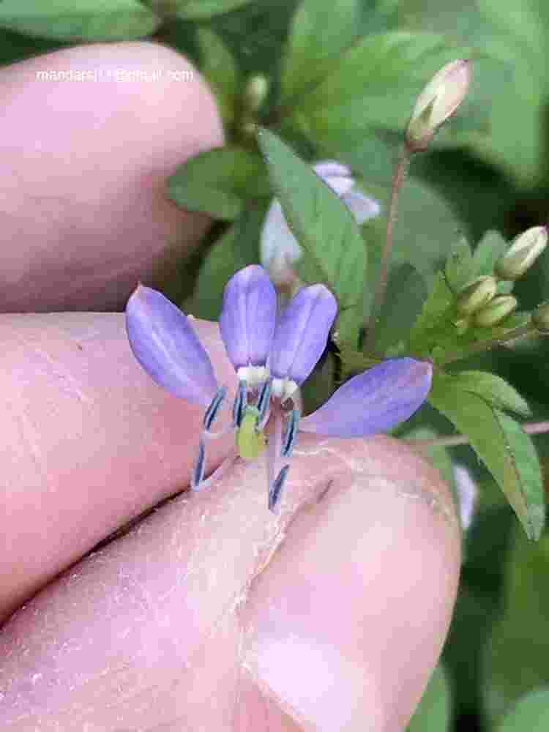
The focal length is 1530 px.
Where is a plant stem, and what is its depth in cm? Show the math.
Position in the image: (386, 248)
Endpoints: (367, 352), (405, 144)
Size in the image = √((405 − 367)² + (352 − 144)²) = 211 px
True size ≈ 1.6 cm
Distance = focal length × true size / size in the image = 1530 × 1.6 / 211 = 11.6 cm
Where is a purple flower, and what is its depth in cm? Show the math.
Position in the image: (269, 370)
Endpoints: (128, 329), (411, 412)
Size in the image = √((411 − 128)² + (412 − 329)²) = 295 px
True size ≈ 2.1 cm
Distance = focal length × true size / size in the image = 1530 × 2.1 / 295 = 10.9 cm
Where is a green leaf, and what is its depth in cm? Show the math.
Position in the image: (319, 230)
Endpoints: (265, 129), (356, 339)
Size in the image = √((356 − 265)² + (339 − 129)²) = 229 px
True size ≈ 1.7 cm
Distance = focal length × true size / size in the image = 1530 × 1.7 / 229 = 11.4 cm
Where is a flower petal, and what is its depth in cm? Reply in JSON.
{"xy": [372, 400], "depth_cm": 10.6}
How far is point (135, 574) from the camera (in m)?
0.111
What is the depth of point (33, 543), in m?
0.111
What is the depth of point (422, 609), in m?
0.121
